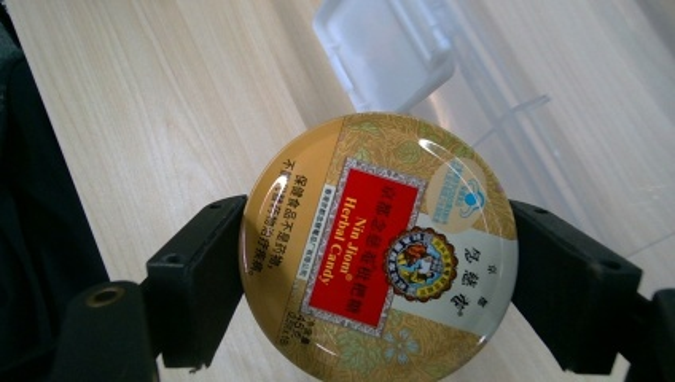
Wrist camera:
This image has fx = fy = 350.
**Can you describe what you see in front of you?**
I see a round gold tin of Nin Jiom Herbal Candy with a red label, held between my black gripper fingers. Behind it is a pale wood-grain surface with a clear plastic item and a whitish plastic piece on it. Something dark is at the left edge.

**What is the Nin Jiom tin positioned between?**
Your two black gripper fingers.

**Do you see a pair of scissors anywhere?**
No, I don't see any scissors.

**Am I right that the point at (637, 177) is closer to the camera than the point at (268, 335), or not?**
no

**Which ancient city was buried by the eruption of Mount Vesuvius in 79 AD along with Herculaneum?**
The Roman city of Pompeii was buried by that eruption.

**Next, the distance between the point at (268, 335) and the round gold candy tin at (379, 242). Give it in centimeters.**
3.1

